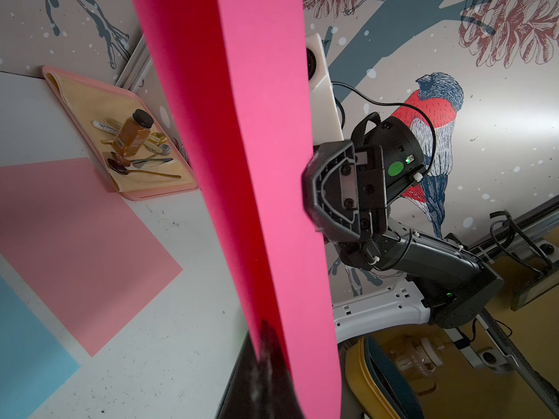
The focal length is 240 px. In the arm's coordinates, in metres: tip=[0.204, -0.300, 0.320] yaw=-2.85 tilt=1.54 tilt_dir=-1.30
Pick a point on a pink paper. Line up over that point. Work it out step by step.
Pink paper: at (58, 223)
Going straight down, the gripper lands: below the picture
Error right in the picture ≈ -0.156 m
Error up in the picture ≈ 0.253 m
Picture right, in the arm's axes = (cos(yaw), sin(yaw)) = (cos(-2.85), sin(-2.85)) = (-0.958, -0.287)
Picture up, in the arm's axes = (-sin(yaw), cos(yaw)) = (0.287, -0.958)
Move = error right · picture right + error up · picture up = -0.156 · (-0.958, -0.287) + 0.253 · (0.287, -0.958) = (0.222, -0.198) m
Target = tip + move = (0.204, -0.300) + (0.222, -0.198) = (0.426, -0.498) m
Length of the move = √(0.222² + (-0.198)²) = 0.297 m
Already lined up (within 0.02 m)? 0.297 ≥ 0.02, so no
